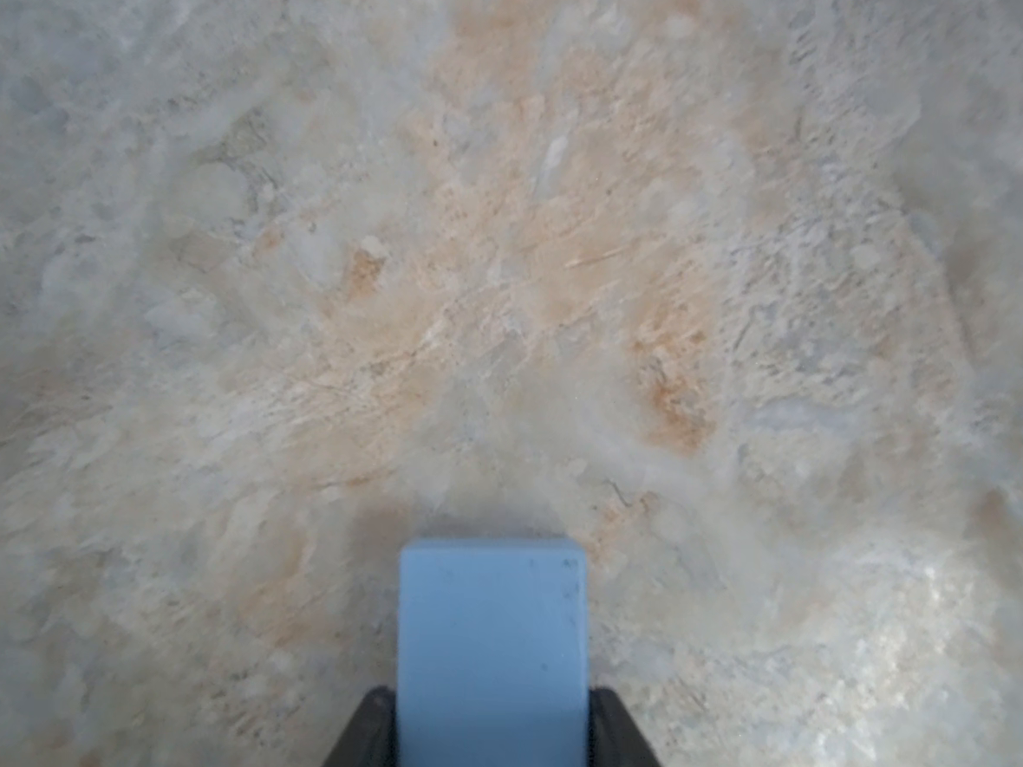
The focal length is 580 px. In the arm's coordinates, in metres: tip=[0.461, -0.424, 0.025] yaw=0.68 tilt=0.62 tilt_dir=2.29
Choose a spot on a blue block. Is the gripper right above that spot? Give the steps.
Blue block: pixel (491, 679)
Going straight down, the gripper lands at: (494, 710)
Gap right in the picture ≈ 0.000 m
Gap up in the picture ≈ 0.008 m
Picture right, in the arm's axes = (cos(yaw), sin(yaw)) = (cos(0.68), sin(0.68)) = (0.778, 0.629)
Picture up, in the arm's axes = (-sin(yaw), cos(yaw)) = (-0.629, 0.778)
Move = gap right · picture right + gap up · picture up = 0.000 · (0.778, 0.629) + 0.008 · (-0.629, 0.778) = (-0.005, 0.006) m
New position = tip + move = (0.461, -0.424) + (-0.005, 0.006) = (0.456, -0.418) m
Length of the move = √((-0.005)² + 0.006²) = 0.008 m
Lined up (within 0.02 m)? 0.008 < 0.02, so yes
